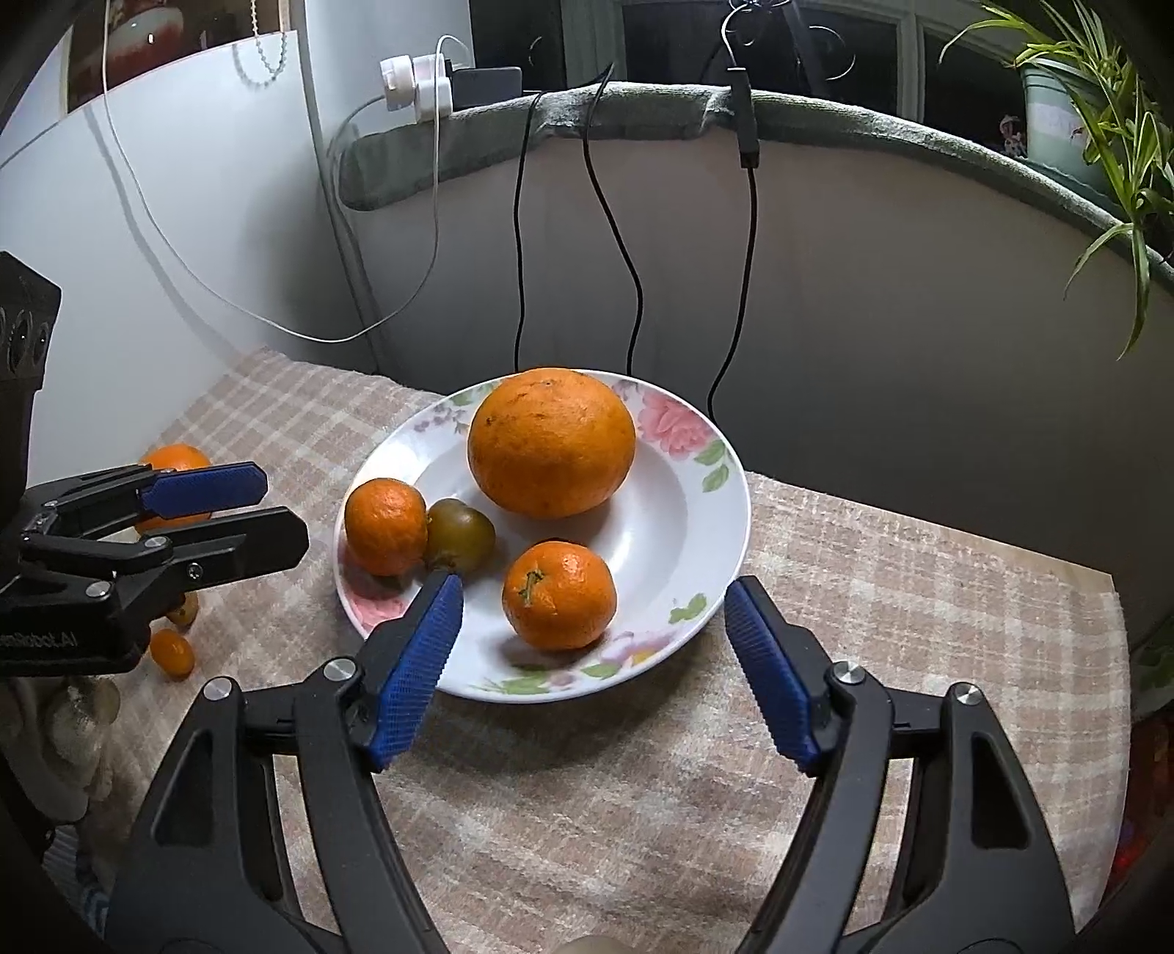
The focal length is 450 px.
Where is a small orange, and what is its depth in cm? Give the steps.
Position in the image: (560, 591)
Edge pixels: (502, 595), (615, 595)
Size in pixels = 615 − 502 = 113 px
True size ≈ 3.6 cm
Distance from the camera = focal length × true size / size in pixels = 450 × 3.6 / 113 = 14.3 cm
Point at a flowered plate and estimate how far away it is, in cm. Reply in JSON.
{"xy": [670, 534], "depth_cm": 18.3}
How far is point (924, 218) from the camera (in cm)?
19.0
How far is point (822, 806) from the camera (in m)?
0.042
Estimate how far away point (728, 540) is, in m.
0.161
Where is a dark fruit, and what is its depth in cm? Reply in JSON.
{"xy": [462, 538], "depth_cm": 17.4}
